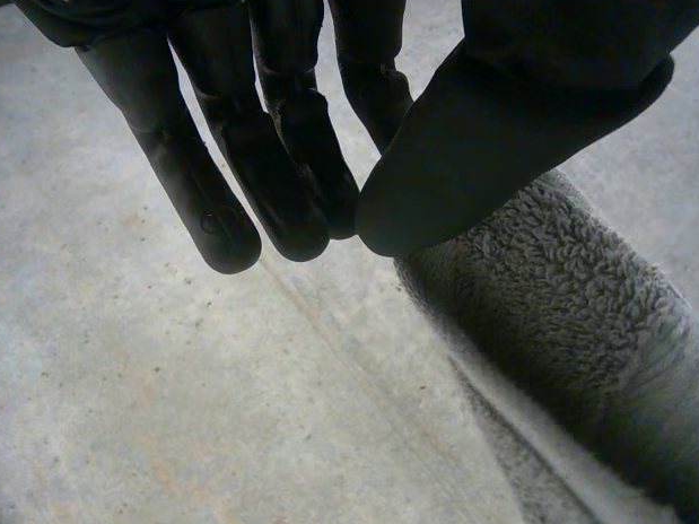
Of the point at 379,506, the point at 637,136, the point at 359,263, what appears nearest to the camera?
the point at 379,506

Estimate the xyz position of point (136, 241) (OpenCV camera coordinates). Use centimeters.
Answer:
(-42.0, -4.1, 87.1)

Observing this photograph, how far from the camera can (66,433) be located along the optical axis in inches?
28.10

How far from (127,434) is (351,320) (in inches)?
16.76

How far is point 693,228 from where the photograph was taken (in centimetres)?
100.7

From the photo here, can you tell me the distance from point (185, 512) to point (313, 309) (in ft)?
1.27

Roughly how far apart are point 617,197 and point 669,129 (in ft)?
0.97

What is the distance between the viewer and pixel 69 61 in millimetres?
1056

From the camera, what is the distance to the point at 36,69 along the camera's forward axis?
1.03 meters

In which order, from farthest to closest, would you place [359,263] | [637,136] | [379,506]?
[637,136] → [359,263] → [379,506]

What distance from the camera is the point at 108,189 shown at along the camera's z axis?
91.5 cm

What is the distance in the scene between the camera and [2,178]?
903 mm

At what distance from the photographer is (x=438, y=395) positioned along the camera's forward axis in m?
0.79

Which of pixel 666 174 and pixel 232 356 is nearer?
pixel 232 356

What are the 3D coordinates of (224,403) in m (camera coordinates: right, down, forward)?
(-0.214, 0.243, 0.755)

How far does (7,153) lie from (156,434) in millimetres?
685

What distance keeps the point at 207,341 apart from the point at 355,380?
0.28 meters

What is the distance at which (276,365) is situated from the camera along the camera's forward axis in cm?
79.1

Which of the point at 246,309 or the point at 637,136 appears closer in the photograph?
the point at 246,309

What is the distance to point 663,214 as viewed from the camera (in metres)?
1.02

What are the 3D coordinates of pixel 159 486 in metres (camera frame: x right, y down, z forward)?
(-0.300, 0.355, 0.693)

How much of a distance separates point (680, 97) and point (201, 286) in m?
1.32
